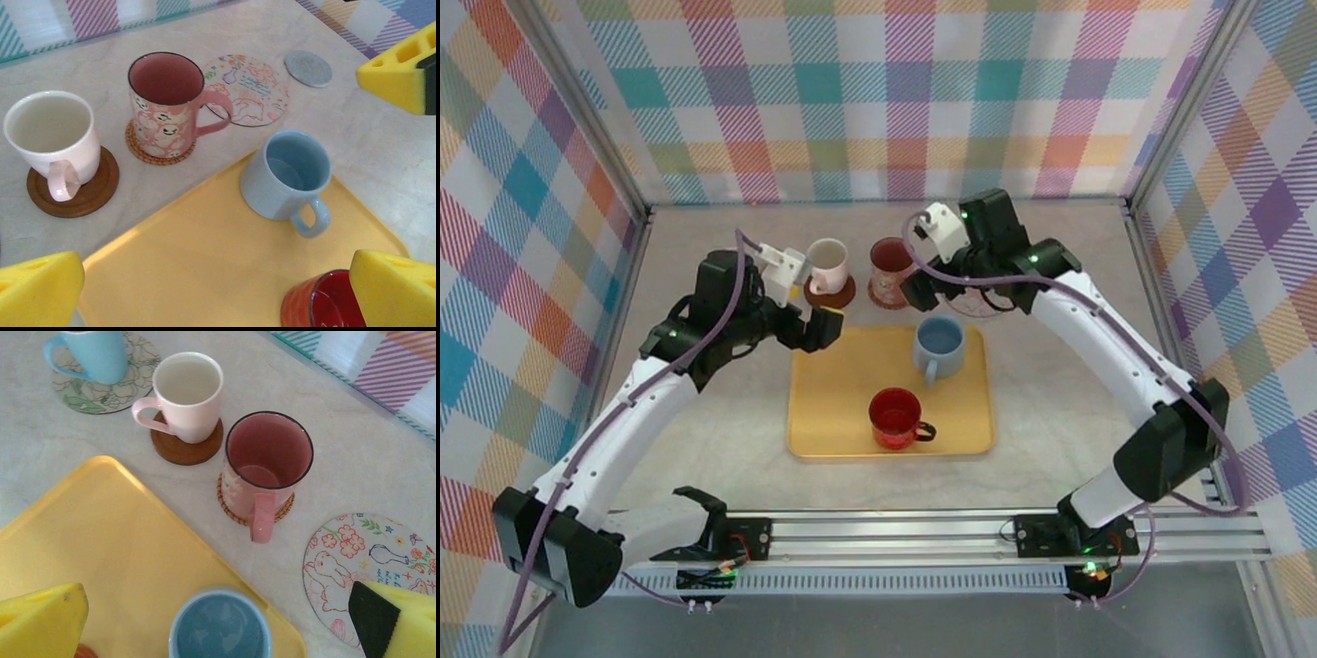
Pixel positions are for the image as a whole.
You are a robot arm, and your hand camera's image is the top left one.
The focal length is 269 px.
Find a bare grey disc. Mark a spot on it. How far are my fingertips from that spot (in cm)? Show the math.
Where the fingertips would meet: pixel (216, 265), depth ~ 9.3 cm
Bare grey disc: pixel (308, 68), depth ~ 56.2 cm
Ahead = object depth - fingertip depth = 56.2 - 9.3 = 46.9 cm
Right of the fingertips ~ 19.8 cm
Down from the fingertips ~ -23.8 cm
Straight-line distance = sqrt(ahead**2 + right**2 + down**2) = sqrt(46.9**2 + 19.8**2 + (-23.8)**2) = 56.2 cm
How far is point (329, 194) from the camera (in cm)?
41.4
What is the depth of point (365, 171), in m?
0.454
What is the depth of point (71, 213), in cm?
32.3
